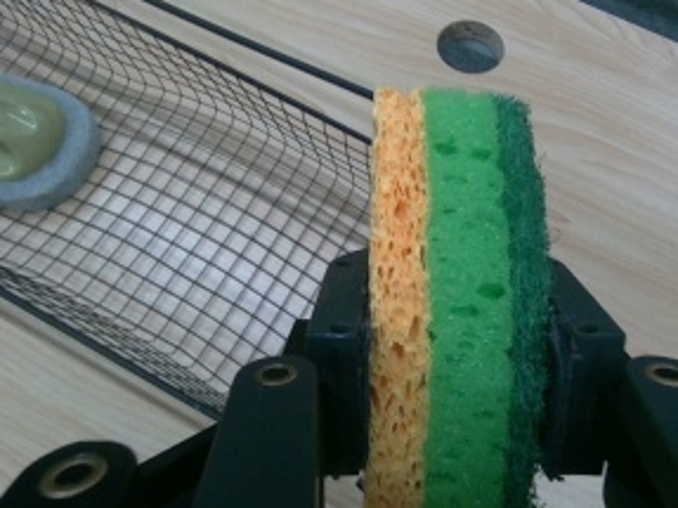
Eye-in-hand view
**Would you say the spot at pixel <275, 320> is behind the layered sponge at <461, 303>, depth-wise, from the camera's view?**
Yes.

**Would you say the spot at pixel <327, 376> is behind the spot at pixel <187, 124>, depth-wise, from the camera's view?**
No.

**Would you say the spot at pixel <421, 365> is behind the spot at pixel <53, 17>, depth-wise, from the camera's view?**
No.

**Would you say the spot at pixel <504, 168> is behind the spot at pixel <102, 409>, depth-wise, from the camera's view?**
No.

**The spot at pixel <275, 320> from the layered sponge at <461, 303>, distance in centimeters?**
23.4 cm.

